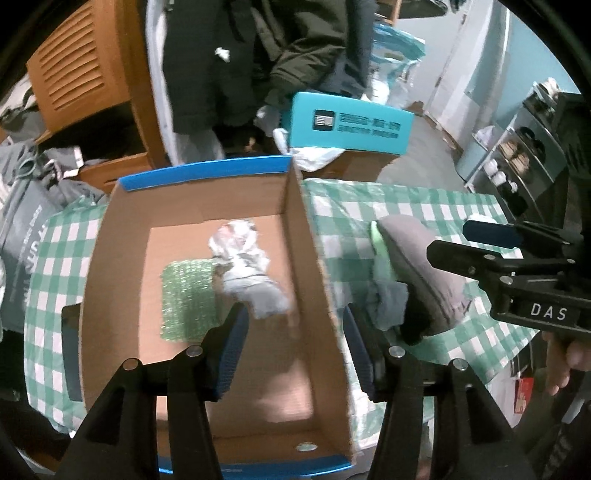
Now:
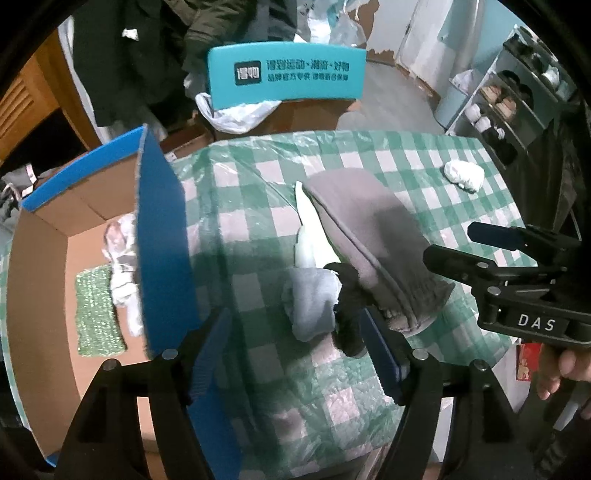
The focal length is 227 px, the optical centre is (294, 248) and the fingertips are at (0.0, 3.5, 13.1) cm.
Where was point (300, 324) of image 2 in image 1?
[386, 316]
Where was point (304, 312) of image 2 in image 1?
[389, 308]
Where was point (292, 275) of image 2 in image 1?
[379, 283]
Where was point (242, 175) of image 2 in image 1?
[334, 209]
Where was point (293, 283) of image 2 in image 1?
[380, 289]
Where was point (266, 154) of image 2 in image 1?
[349, 196]
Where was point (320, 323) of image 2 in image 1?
[397, 317]
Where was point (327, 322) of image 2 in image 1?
[400, 318]
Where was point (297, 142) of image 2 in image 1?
[370, 190]
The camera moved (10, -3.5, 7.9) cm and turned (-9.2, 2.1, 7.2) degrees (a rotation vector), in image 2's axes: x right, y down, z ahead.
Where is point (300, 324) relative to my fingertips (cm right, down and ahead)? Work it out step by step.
Match in image 1: (386, 316)
Lens distortion: too large to triangulate
Depth ~ 17.7 cm
Right of the camera ~ 0.5 cm
Down from the camera ~ 6.1 cm
From the fingertips = (right, down, depth) - fingertips = (0.5, 6.1, 17.7) - (0.0, 3.5, 13.1) = (0.5, 2.6, 4.6) cm
Would closing now pinch that exact spot? no
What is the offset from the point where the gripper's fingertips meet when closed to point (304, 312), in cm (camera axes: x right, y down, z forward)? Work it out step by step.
Match in image 1: (389, 308)
Lens distortion: too large to triangulate
Depth ~ 17.9 cm
Right of the camera ~ 0.8 cm
Down from the camera ~ 5.2 cm
From the fingertips = (right, down, depth) - fingertips = (0.8, 5.2, 17.9) - (0.0, 3.5, 13.1) = (0.8, 1.7, 4.8) cm
Would closing now pinch that exact spot? no
